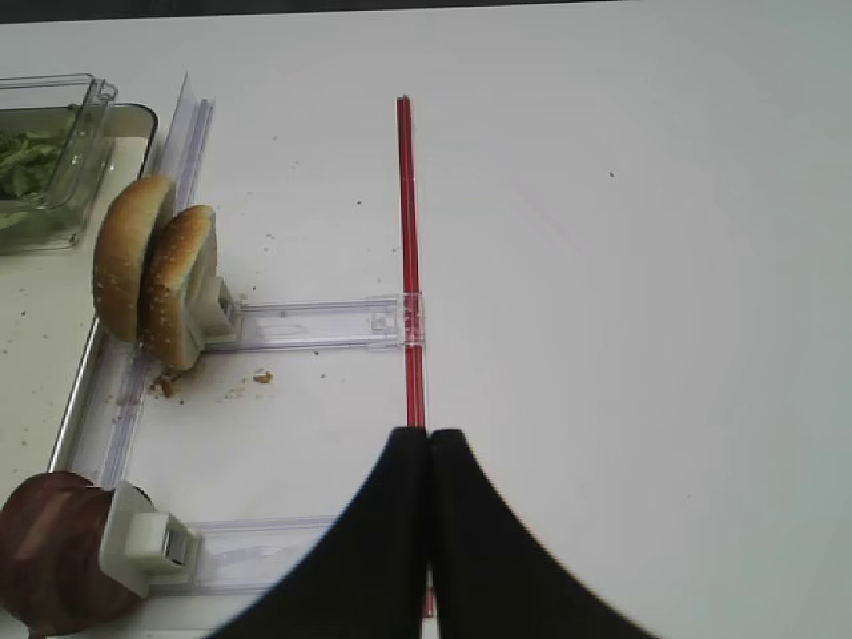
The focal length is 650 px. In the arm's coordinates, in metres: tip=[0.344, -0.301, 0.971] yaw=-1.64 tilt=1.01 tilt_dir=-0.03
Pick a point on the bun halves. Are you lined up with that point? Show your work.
Bun halves: at (153, 285)
Spot straight below the gripper: (452, 634)
Error right in the image ≈ -0.139 m
Error up in the image ≈ 0.140 m
Image right, in the arm's axes = (cos(yaw), sin(yaw)) = (cos(-1.64), sin(-1.64)) = (-0.069, -0.998)
Image up, in the arm's axes = (-sin(yaw), cos(yaw)) = (0.998, -0.069)
Move = error right × image right + error up × image up = -0.139 × (-0.069, -0.998) + 0.140 × (0.998, -0.069) = (0.149, 0.129) m
New position = tip + move = (0.344, -0.301) + (0.149, 0.129) = (0.493, -0.172) m
Length of the move = √(0.149² + 0.129²) = 0.197 m
Lined up (within 0.02 m)? 0.197 ≥ 0.02, so no
